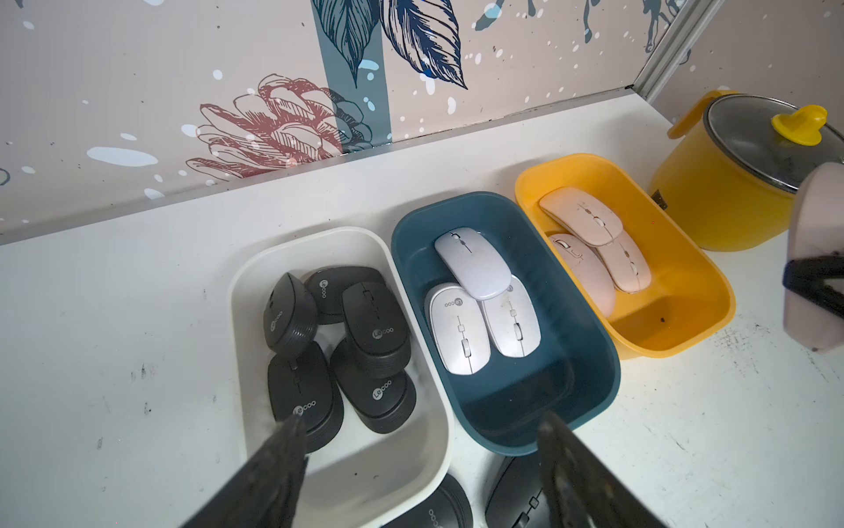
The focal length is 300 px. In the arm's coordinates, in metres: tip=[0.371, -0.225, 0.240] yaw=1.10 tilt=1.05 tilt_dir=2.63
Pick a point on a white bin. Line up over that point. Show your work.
White bin: pixel (256, 293)
Where the gripper would land: (405, 451)
Offset right in the picture: about -0.163 m
Offset up in the picture: about 0.135 m
Picture right, in the arm's axes = (cos(yaw), sin(yaw)) = (cos(1.10), sin(1.10)) = (0.454, 0.891)
Picture up, in the arm's axes = (-sin(yaw), cos(yaw)) = (-0.891, 0.454)
Move = offset right * picture right + offset up * picture up = -0.163 * (0.454, 0.891) + 0.135 * (-0.891, 0.454) = (-0.194, -0.084) m
New position = tip + move = (0.371, -0.225) + (-0.194, -0.084) = (0.177, -0.309) m
Distance to move = sqrt((-0.194)^2 + (-0.084)^2) = 0.211 m
Lined up before moving (within 0.02 m)? 0.211 >= 0.02, so no
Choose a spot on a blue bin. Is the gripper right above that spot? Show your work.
Blue bin: pixel (594, 366)
Where the gripper would land: (405, 451)
Offset right in the picture: about 0.184 m
Offset up in the picture: about 0.066 m
Picture right, in the arm's axes = (cos(yaw), sin(yaw)) = (cos(1.10), sin(1.10)) = (0.454, 0.891)
Picture up, in the arm's axes = (-sin(yaw), cos(yaw)) = (-0.891, 0.454)
Move = offset right * picture right + offset up * picture up = 0.184 * (0.454, 0.891) + 0.066 * (-0.891, 0.454) = (0.025, 0.194) m
New position = tip + move = (0.371, -0.225) + (0.025, 0.194) = (0.396, -0.031) m
Distance to move = sqrt(0.025^2 + 0.194^2) = 0.196 m
Lined up (within 0.02 m)? 0.196 >= 0.02, so no
